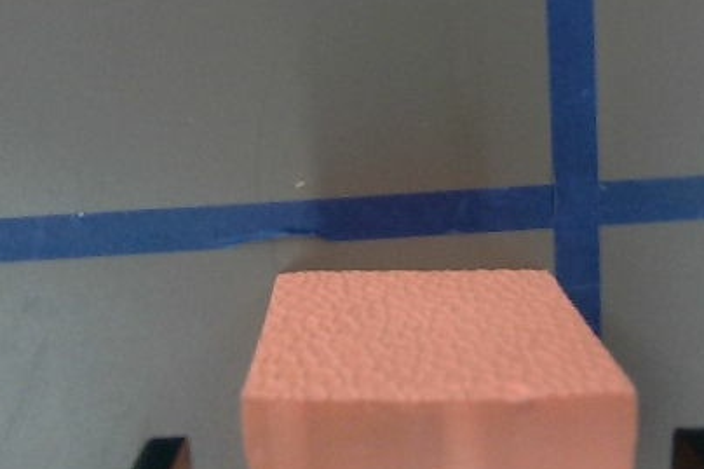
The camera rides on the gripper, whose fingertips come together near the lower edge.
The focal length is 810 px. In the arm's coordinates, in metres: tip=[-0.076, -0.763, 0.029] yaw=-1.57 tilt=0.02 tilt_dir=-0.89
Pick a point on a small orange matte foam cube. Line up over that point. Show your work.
Small orange matte foam cube: at (441, 419)
Going straight down, the gripper lands at: (426, 453)
Gap right in the image ≈ -0.001 m
Gap up in the image ≈ 0.022 m
Image right, in the arm's axes = (cos(yaw), sin(yaw)) = (cos(-1.57), sin(-1.57)) = (0.001, -1.000)
Image up, in the arm's axes = (-sin(yaw), cos(yaw)) = (1.000, 0.001)
Move = gap right × image right + gap up × image up = -0.001 × (0.001, -1.000) + 0.022 × (1.000, 0.001) = (0.022, 0.001) m
Goal = tip + move = (-0.076, -0.763) + (0.022, 0.001) = (-0.054, -0.762) m
Distance to move = √(0.022² + 0.001²) = 0.022 m
Lined up already (within 0.02 m)? 0.022 ≥ 0.02, so no
